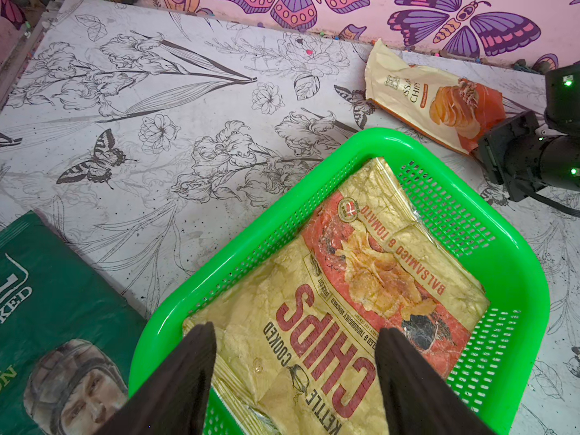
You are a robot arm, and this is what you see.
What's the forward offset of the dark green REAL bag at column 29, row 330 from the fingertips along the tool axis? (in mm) Close to 114 mm.
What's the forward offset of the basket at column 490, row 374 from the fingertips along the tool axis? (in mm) Close to 95 mm.
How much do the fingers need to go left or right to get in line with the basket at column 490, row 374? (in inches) Should be 7.3 in right.
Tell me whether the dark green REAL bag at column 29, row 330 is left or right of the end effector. Left, no doubt.
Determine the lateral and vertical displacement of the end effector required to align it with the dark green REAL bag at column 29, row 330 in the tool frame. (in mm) Move the gripper 257 mm left and 147 mm down.
